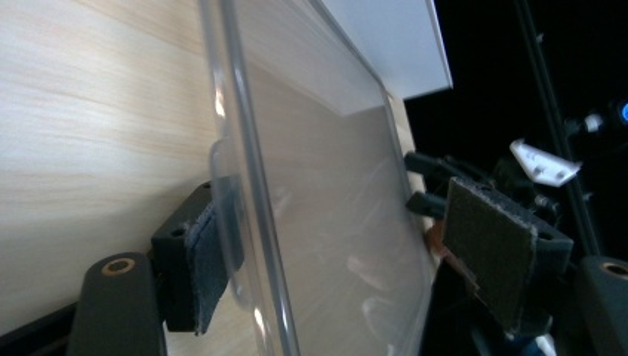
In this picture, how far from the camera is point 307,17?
215 millimetres
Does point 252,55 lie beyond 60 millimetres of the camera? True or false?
True
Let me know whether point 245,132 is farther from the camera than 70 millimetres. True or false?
True
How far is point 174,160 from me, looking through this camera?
95 millimetres
